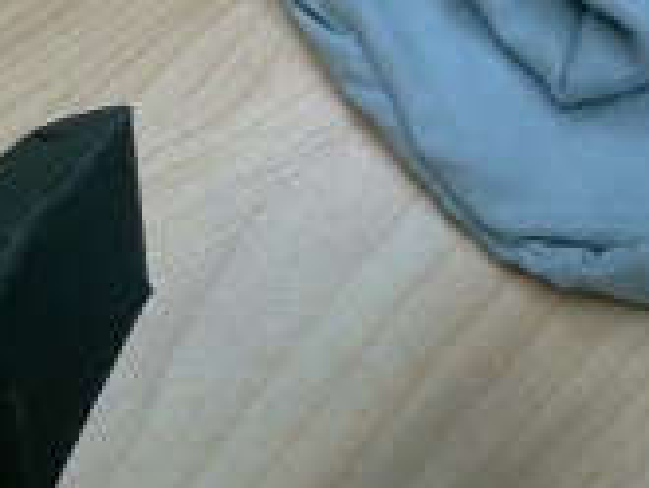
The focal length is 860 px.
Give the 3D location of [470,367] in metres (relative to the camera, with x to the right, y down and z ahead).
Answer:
(0.026, 0.021, 0.151)

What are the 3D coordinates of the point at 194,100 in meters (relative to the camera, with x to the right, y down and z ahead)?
(-0.027, -0.030, 0.179)

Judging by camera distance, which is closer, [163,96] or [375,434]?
[375,434]

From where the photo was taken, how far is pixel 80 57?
186mm

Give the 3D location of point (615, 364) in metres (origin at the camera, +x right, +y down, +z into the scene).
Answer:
(0.051, 0.021, 0.149)

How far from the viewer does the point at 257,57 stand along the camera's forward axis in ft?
0.599

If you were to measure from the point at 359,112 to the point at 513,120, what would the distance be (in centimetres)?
3.1

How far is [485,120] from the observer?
16.7cm

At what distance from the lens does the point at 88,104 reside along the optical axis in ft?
0.593

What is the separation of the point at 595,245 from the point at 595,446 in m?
0.036

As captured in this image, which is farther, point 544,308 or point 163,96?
point 163,96

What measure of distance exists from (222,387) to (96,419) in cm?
2.2

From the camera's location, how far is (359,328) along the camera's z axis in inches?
6.12

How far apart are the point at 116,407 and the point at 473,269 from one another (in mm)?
68

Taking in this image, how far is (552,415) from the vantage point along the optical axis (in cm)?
14.6

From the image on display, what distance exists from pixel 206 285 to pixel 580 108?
8.1 centimetres

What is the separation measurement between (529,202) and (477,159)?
13mm

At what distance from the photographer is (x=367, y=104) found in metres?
0.170

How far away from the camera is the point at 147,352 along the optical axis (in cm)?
15.7

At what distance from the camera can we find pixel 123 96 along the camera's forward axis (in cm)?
18.1
